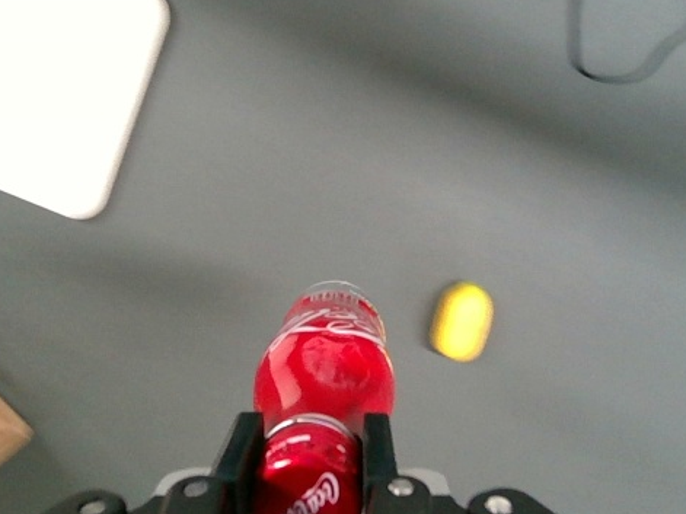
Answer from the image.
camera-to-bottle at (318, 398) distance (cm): 15.9
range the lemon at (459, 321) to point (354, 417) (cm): 45.9
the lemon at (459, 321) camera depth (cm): 60.2
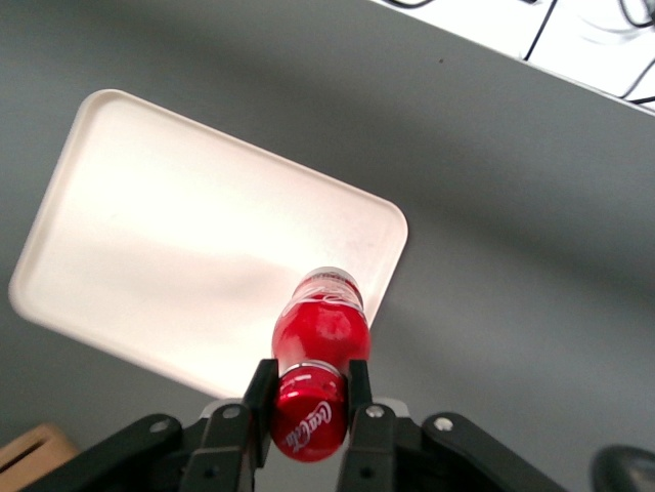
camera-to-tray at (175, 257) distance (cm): 43.4
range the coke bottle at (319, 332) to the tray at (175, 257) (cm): 31.8
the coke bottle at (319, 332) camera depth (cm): 16.5
